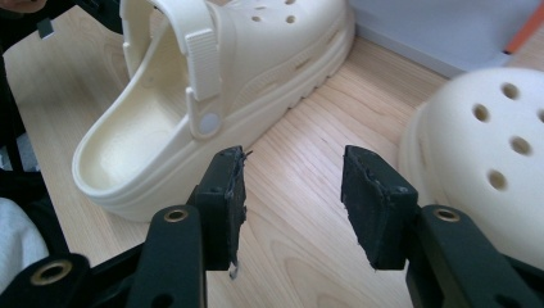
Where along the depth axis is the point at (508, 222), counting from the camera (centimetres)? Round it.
Roughly 11 cm from the viewpoint.

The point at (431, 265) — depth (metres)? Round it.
0.06 m or so.

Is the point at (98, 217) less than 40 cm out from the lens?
Yes.

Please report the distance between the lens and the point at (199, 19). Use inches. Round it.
The point at (199, 19) sits about 6 in away.

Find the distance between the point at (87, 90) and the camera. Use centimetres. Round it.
Somewhere near 32 cm.

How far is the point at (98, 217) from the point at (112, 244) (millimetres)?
approx 31 mm

